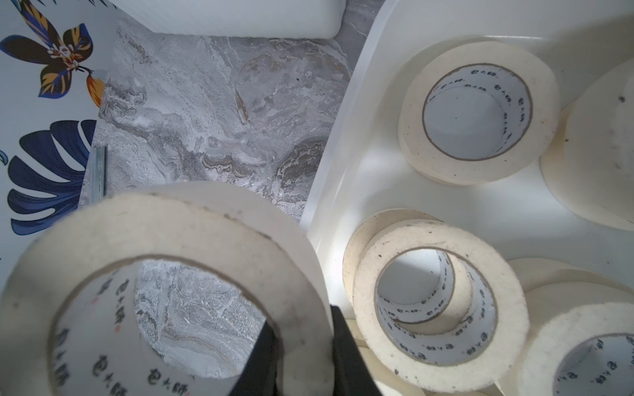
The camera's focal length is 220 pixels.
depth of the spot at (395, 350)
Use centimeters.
17 centimeters
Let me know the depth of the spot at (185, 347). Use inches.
12 inches
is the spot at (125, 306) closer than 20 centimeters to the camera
yes
